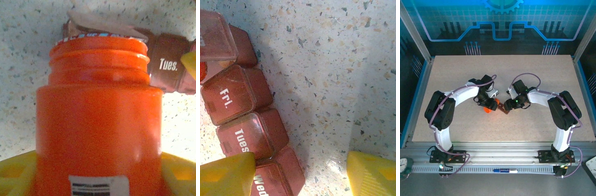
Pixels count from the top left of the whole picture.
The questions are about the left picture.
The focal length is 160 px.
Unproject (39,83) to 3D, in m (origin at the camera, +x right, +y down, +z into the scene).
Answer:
(-0.040, -0.010, 0.108)

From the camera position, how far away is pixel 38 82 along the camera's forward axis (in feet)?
0.35

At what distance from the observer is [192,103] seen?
6.28 inches

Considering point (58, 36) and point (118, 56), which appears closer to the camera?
point (118, 56)

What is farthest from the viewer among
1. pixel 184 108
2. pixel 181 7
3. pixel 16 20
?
pixel 184 108

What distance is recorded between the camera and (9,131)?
112mm

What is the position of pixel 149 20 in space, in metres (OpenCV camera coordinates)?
(0.039, -0.058, 0.119)

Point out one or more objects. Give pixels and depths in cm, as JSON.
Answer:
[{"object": "containers", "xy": [168, 65], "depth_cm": 10.9}, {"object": "orange bottle", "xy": [97, 114], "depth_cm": 4.7}]

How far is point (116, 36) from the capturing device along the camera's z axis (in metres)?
0.05

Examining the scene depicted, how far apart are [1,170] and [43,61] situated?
6.8 cm

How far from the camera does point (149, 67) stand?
0.11 meters

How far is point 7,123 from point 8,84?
1.11 inches

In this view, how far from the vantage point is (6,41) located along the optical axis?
94 mm

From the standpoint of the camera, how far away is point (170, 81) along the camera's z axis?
0.11 metres

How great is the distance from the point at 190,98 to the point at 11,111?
0.522ft

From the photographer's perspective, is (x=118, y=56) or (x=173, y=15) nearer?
(x=118, y=56)

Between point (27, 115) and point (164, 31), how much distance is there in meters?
0.12

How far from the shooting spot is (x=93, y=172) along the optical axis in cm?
4.8
